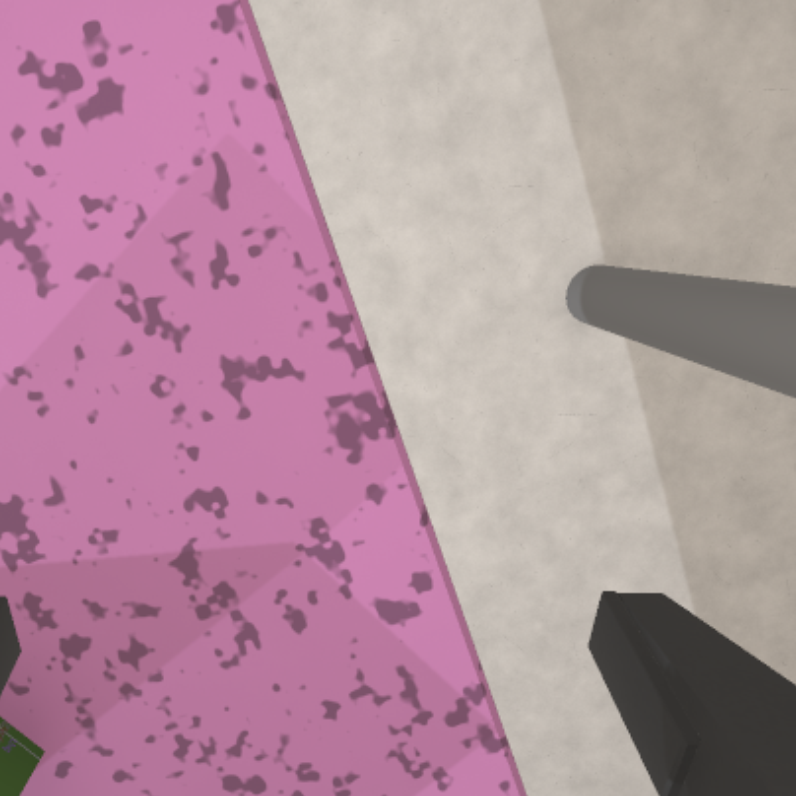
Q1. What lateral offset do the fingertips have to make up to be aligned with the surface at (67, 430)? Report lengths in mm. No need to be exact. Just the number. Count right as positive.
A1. -66

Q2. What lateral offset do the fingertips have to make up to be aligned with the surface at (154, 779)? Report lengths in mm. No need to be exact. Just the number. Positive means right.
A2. -50

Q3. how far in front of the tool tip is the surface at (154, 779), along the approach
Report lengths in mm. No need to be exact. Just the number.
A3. 57

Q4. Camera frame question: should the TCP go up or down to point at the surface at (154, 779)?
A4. down

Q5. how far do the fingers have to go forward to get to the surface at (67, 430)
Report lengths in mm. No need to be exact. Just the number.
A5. 84

